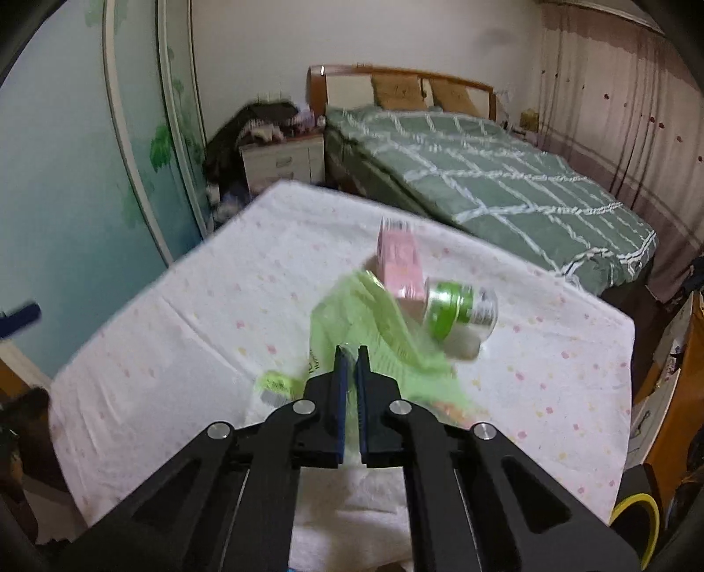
Input: Can you tell how far the point at (527, 384) is from the camera?
Output: 217 millimetres
Input: What is the distance between the point at (339, 152) and the point at (217, 83), measured point to point?
Output: 1205 millimetres
Input: Is it more than 200 millimetres from the camera to the point at (265, 231)? True or false?
Output: true
Input: How far from the point at (265, 231) is the point at (171, 168)?
Output: 1165 millimetres
